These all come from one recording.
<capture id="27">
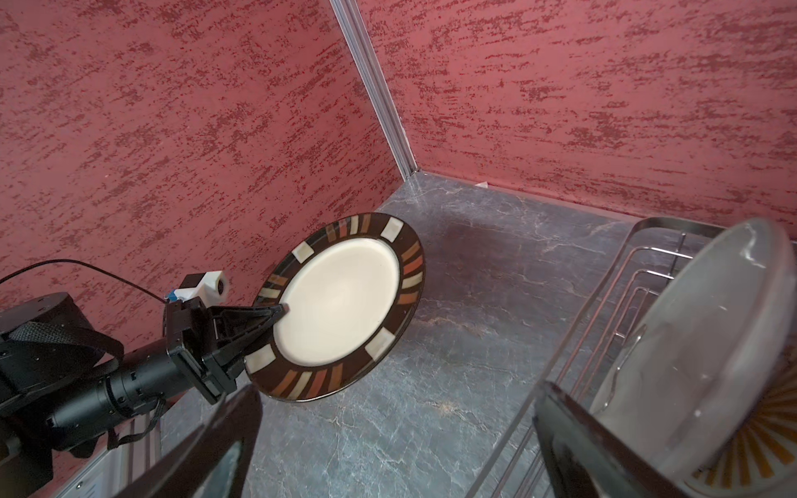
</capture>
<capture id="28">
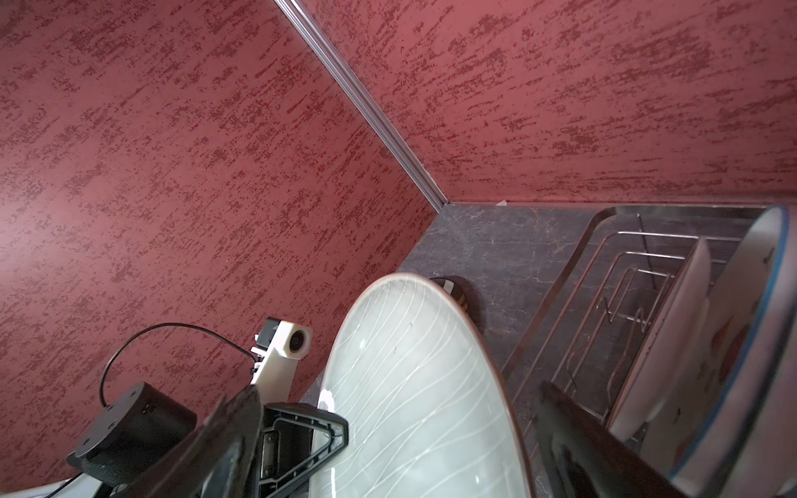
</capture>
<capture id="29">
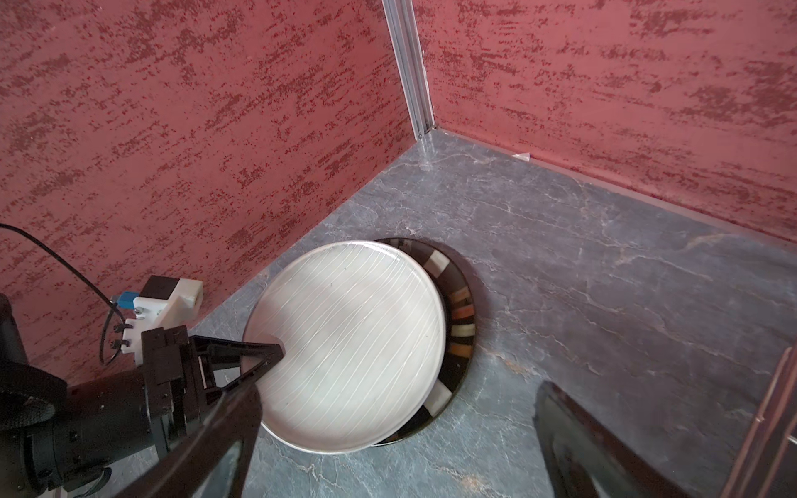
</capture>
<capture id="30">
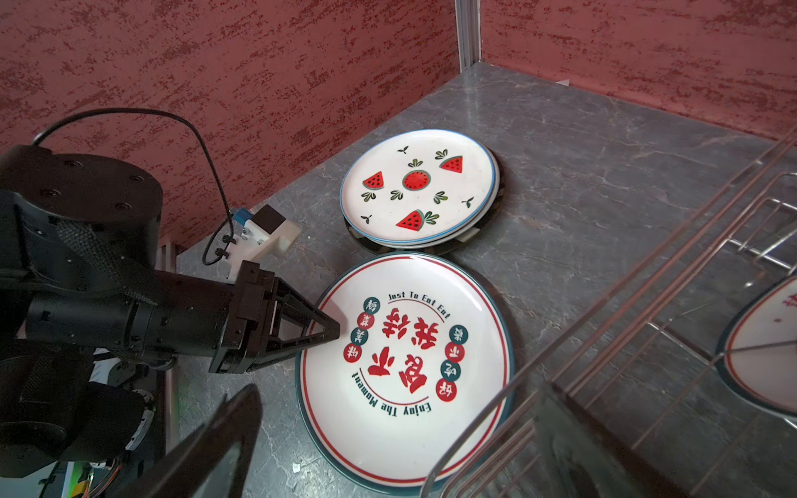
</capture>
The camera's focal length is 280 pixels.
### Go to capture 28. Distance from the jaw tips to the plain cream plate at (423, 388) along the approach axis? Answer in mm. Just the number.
47

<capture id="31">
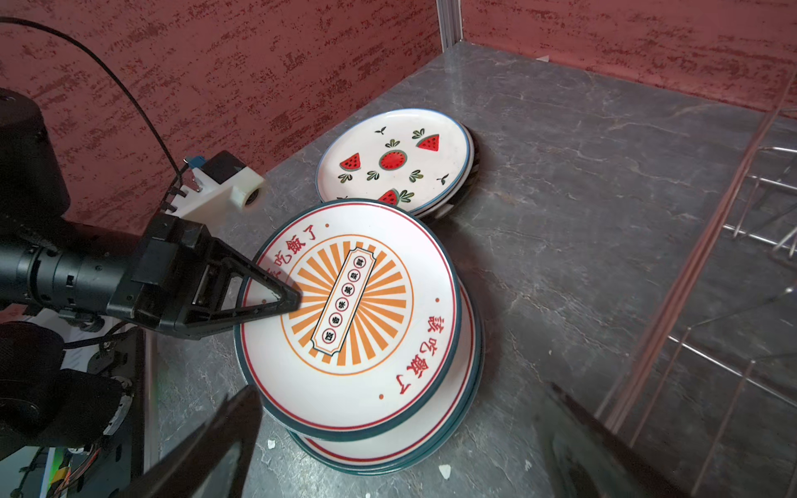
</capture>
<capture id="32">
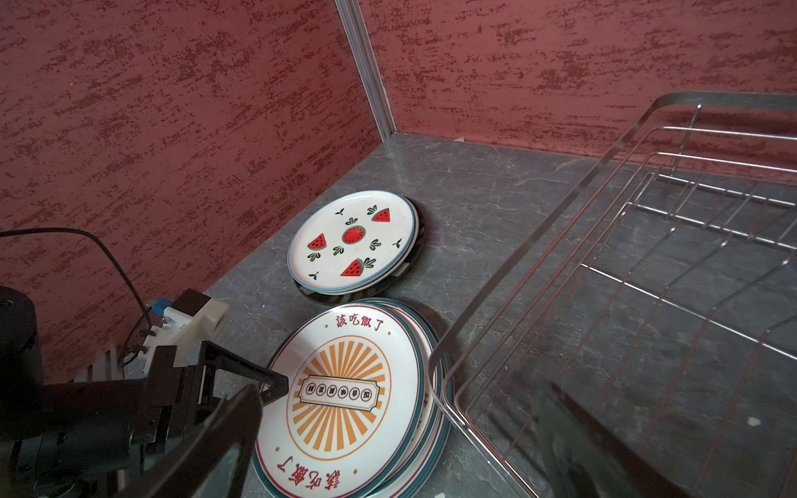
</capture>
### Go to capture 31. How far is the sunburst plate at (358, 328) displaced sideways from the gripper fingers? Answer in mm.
left by 26

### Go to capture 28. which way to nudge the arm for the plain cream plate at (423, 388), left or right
right

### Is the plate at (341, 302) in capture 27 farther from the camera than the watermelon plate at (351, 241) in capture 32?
no

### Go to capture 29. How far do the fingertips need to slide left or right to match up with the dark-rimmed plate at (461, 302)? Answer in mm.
right by 77

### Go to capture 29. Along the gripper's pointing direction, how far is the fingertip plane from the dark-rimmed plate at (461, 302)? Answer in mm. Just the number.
184

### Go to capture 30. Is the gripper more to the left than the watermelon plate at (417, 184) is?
yes

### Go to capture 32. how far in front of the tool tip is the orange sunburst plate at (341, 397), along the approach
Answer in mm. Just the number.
131

